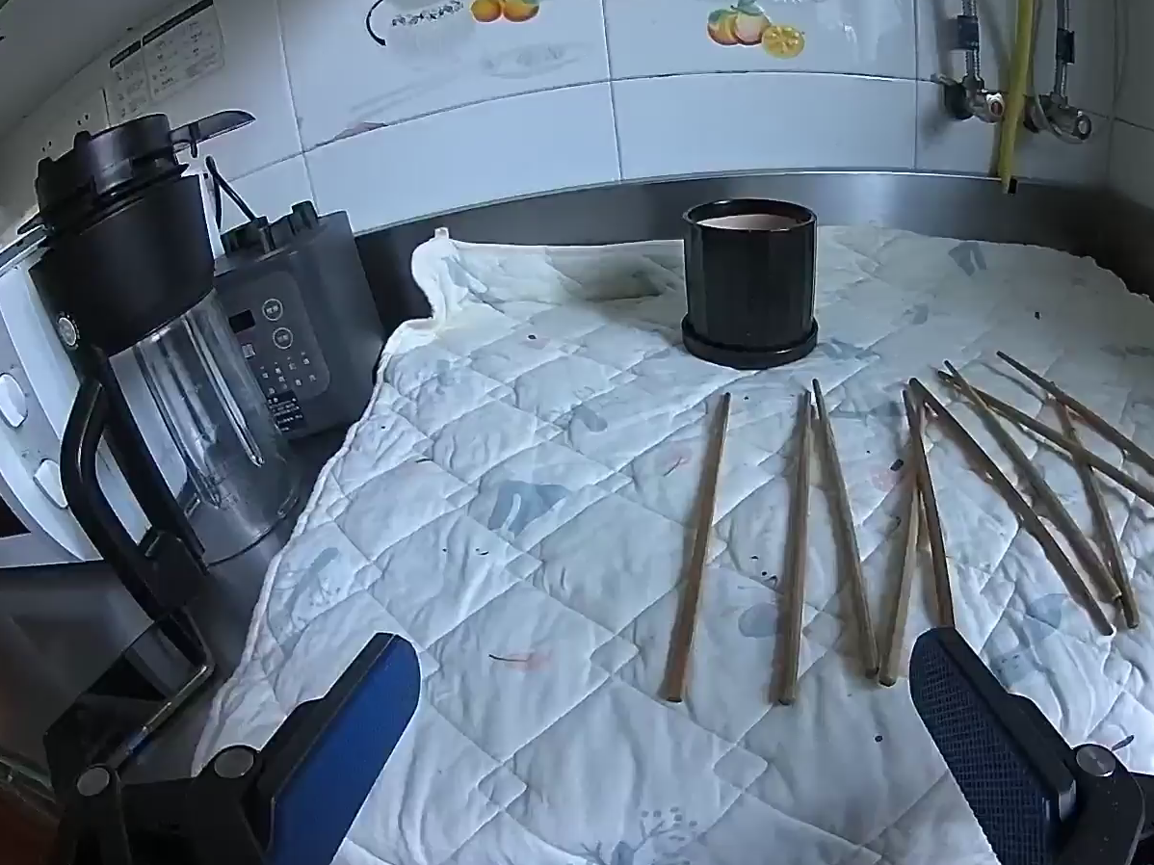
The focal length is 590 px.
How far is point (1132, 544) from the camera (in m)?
0.264
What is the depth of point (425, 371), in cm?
49.3
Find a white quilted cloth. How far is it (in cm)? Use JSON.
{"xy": [721, 863], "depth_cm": 18.5}
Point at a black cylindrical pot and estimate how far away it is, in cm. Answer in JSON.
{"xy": [748, 254], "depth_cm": 40.2}
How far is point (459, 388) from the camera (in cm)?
46.1
